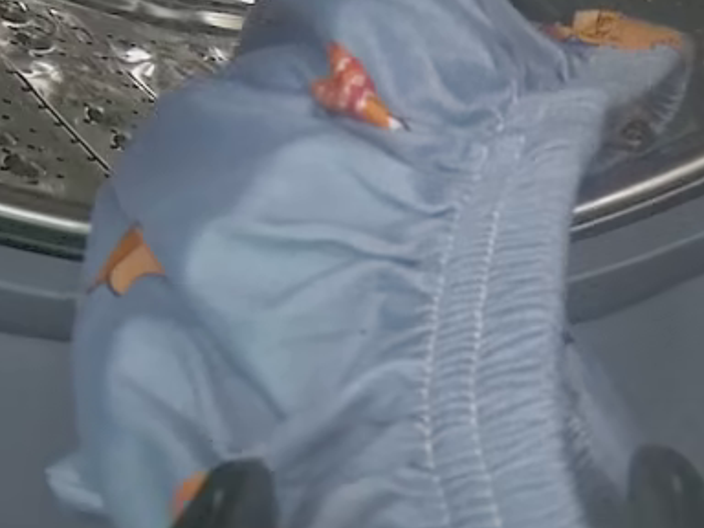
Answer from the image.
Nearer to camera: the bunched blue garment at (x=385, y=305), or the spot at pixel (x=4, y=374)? the bunched blue garment at (x=385, y=305)
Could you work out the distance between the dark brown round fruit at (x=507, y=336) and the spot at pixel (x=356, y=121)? dark brown round fruit not found
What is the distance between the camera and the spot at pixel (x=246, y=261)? approximately 4.5 inches
